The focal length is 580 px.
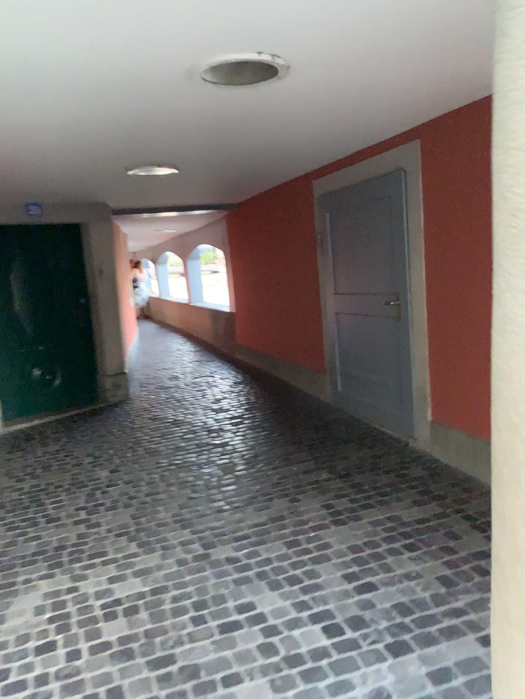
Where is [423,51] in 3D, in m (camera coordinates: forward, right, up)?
(2.29, 0.64, 1.15)

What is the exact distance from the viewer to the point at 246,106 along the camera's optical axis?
281 centimetres

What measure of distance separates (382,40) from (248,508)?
7.95 feet

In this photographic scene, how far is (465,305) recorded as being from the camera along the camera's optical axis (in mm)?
3410

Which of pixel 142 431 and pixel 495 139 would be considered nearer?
pixel 495 139

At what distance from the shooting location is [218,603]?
243 centimetres

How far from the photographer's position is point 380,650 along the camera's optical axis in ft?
6.82

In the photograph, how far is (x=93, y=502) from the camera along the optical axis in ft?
11.6

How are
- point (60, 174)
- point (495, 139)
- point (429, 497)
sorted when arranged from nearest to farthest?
point (495, 139) → point (429, 497) → point (60, 174)

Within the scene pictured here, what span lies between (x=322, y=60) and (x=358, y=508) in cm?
224

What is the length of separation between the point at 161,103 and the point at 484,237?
1819 millimetres

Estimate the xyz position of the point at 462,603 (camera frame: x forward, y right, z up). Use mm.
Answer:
(2297, 794, -1036)

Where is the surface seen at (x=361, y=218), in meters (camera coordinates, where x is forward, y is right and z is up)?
(4.45, 0.76, 0.95)

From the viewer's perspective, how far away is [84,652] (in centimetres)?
219

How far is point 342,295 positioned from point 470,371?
171 cm

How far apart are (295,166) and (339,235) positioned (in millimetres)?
662

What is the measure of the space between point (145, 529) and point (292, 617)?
1132mm

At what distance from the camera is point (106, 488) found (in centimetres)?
375

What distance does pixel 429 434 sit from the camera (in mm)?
3992

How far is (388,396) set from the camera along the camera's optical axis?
14.4 feet

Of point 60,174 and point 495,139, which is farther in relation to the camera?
point 60,174

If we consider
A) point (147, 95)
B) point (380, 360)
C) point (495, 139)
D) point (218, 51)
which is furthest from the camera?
point (380, 360)

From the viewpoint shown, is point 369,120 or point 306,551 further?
point 369,120
